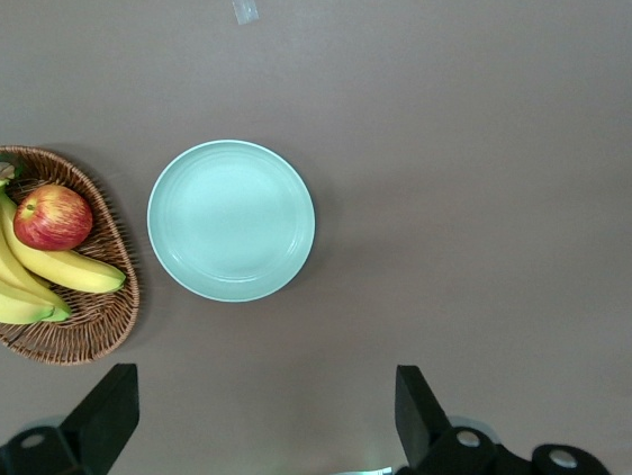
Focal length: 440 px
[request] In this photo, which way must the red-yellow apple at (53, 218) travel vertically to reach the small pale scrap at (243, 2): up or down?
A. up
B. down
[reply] A
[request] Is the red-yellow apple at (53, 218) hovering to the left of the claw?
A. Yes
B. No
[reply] A
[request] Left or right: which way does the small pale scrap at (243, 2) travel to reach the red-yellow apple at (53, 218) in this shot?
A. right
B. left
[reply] B
